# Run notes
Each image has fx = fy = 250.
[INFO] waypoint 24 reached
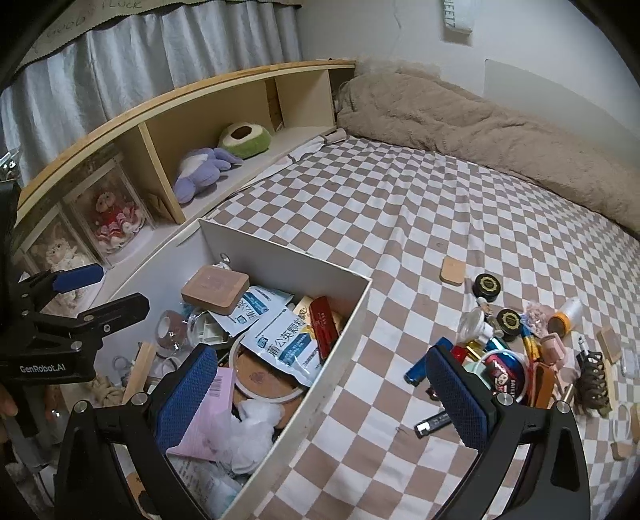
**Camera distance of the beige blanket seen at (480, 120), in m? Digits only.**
0.602

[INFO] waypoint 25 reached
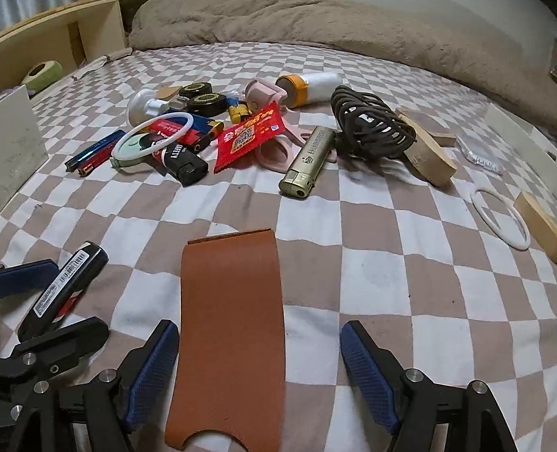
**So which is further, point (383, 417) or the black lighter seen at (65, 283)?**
black lighter seen at (65, 283)

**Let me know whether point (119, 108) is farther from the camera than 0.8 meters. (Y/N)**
N

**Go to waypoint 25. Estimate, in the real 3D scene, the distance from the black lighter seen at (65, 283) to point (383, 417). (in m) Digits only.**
0.165

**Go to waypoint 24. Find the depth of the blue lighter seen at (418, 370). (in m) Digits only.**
0.271

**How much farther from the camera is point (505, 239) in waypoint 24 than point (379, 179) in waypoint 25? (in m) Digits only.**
0.224

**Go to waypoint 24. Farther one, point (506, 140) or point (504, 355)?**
point (506, 140)

